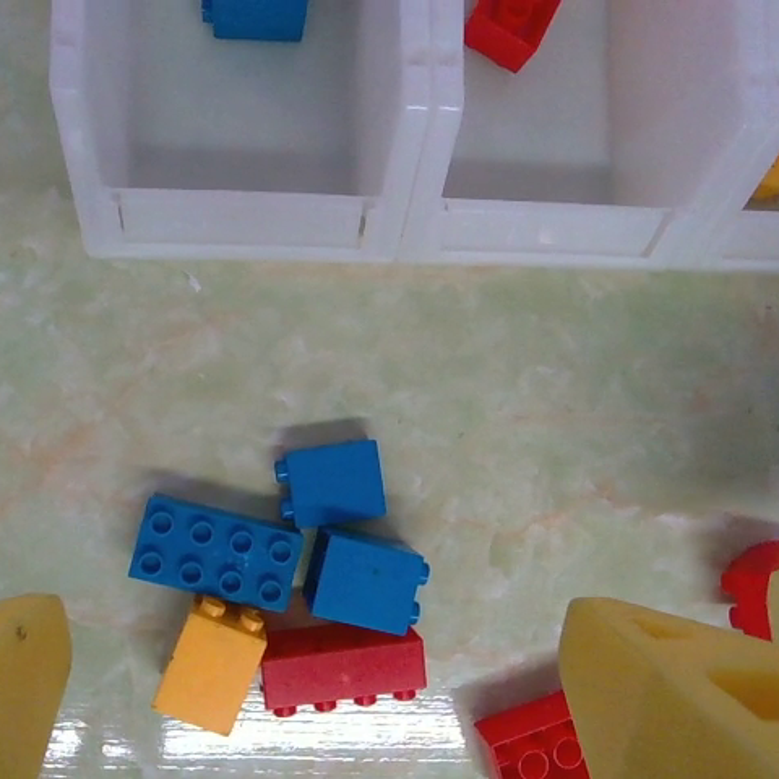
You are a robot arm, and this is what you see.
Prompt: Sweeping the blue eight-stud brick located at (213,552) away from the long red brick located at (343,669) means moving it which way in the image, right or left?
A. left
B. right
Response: A. left

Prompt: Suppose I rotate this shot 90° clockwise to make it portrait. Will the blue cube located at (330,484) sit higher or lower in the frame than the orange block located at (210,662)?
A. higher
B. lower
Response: B. lower

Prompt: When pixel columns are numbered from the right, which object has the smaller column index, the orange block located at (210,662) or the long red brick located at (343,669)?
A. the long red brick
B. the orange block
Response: A. the long red brick

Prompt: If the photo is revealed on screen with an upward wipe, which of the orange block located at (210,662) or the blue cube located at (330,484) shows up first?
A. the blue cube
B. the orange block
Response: B. the orange block

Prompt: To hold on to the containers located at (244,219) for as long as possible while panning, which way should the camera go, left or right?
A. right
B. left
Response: B. left

